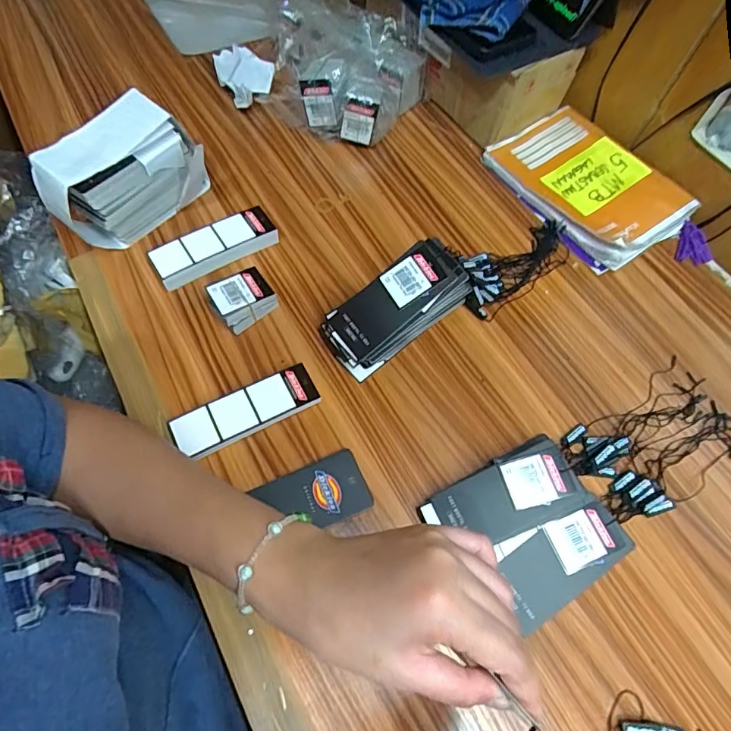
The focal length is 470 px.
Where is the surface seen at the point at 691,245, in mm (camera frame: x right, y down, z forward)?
(361, -133, 526)

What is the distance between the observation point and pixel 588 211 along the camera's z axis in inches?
21.02

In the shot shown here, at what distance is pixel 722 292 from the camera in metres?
0.509

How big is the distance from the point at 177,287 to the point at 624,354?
0.439m

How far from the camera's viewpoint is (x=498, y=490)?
368 mm

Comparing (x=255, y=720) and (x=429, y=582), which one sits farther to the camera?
(x=255, y=720)

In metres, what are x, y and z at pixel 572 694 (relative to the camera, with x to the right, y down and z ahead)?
(0.145, 0.231, 0.332)

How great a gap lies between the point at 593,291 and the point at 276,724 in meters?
0.474

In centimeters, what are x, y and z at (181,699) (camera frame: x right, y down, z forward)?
(-11.8, 21.4, 30.4)

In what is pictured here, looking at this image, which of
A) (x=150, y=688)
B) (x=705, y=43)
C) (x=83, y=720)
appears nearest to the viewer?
(x=83, y=720)

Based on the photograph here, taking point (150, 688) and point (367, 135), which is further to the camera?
point (367, 135)

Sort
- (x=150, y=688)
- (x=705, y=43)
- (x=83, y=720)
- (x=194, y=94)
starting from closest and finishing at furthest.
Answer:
(x=83, y=720), (x=150, y=688), (x=705, y=43), (x=194, y=94)

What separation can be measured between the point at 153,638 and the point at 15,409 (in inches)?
6.80

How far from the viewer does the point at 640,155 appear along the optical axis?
1.878 feet

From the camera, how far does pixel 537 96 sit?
0.541 metres

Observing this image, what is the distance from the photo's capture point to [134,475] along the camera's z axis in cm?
28.6

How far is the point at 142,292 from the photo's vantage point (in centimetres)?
45.7

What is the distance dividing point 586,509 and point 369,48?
1.798ft

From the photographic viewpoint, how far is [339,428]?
407 mm

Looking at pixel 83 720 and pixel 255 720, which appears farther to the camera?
pixel 255 720

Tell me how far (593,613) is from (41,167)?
1.855 ft

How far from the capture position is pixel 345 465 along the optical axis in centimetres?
38.5

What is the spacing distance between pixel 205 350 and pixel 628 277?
17.42 inches
